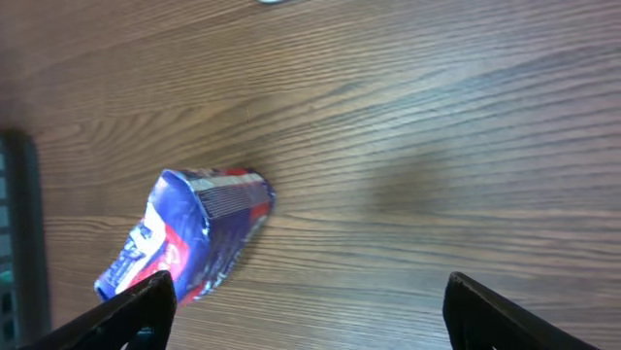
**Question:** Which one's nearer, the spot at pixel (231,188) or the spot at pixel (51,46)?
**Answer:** the spot at pixel (231,188)

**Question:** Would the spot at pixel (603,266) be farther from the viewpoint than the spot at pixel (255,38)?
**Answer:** no

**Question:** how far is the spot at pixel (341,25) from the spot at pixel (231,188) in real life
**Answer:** 17.8 centimetres

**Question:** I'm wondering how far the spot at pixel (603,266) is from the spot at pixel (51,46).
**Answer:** 64.8 centimetres

